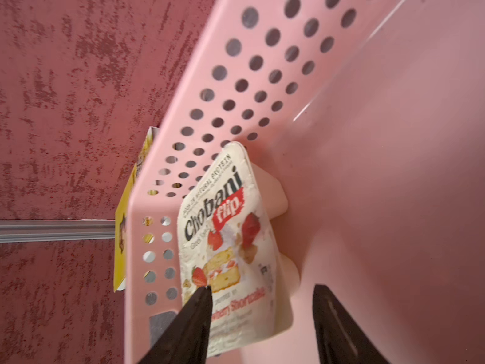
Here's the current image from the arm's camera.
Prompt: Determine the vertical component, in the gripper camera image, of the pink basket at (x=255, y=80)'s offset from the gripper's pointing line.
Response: 8.3 cm up.

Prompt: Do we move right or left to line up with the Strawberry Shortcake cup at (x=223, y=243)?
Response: Left.

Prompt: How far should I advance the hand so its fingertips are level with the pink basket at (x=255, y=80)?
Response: Approx. 7.4 cm.

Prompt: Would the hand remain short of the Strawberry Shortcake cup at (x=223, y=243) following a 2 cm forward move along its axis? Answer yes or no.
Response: Yes.

